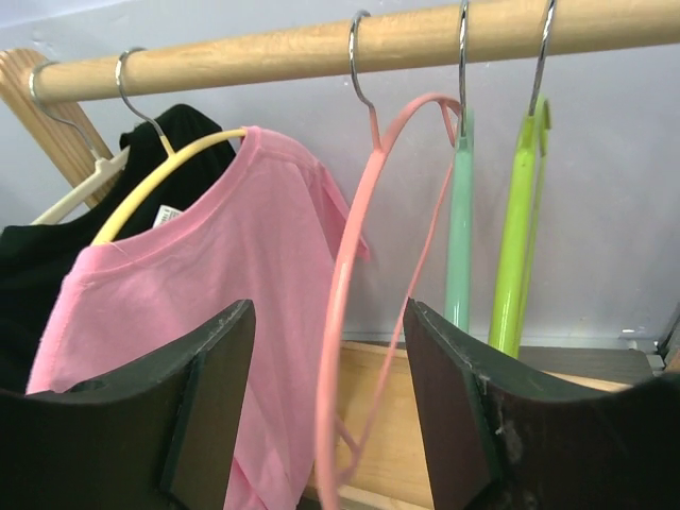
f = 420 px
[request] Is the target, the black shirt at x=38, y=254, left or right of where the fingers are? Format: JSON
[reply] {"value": "left"}
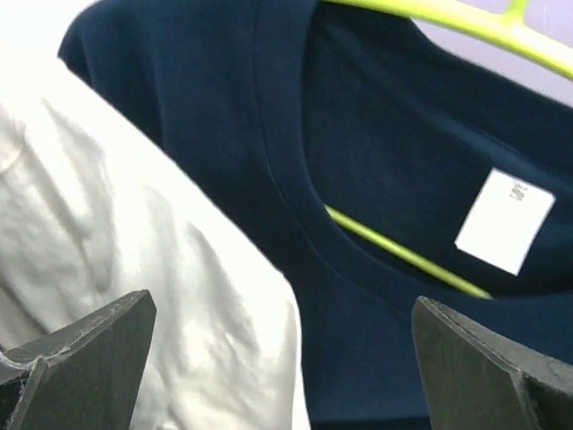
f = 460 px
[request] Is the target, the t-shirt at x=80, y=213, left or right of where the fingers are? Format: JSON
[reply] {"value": "left"}
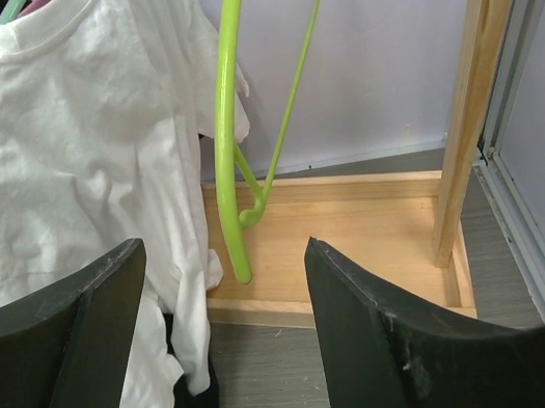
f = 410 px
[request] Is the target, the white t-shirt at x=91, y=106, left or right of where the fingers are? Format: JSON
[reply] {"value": "left"}
